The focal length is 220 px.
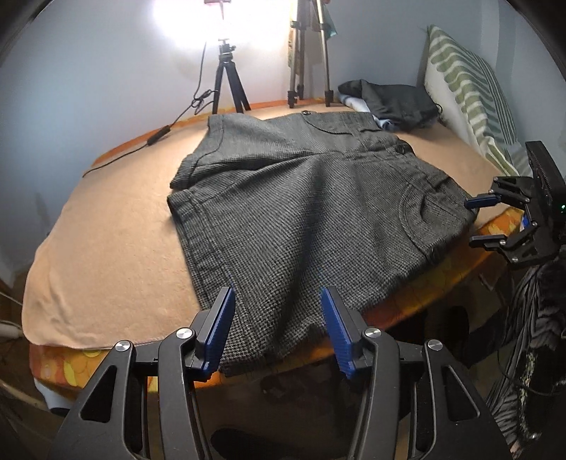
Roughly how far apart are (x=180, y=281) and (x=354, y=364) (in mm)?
197

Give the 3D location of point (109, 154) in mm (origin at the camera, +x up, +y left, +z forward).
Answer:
(242, 507, 472)

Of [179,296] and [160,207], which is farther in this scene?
[160,207]

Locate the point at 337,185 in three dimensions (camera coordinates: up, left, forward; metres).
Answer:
(0.064, -0.074, 0.268)

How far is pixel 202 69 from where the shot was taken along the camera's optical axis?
441mm

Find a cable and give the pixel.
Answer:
[158, 136]

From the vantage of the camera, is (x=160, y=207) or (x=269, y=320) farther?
(x=160, y=207)

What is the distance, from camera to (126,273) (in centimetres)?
21.8

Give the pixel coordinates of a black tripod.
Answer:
[228, 81]

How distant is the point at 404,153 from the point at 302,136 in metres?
0.187

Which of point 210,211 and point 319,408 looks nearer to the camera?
point 210,211

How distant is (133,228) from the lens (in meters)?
0.263

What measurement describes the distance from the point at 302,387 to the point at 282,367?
381mm

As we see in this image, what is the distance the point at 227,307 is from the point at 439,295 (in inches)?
8.75

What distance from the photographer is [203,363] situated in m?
0.065

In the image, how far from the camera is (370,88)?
44.5 centimetres

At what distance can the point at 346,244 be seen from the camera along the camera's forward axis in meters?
0.219

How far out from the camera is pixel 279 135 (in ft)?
1.065

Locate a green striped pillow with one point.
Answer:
(471, 92)

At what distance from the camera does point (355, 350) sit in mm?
68
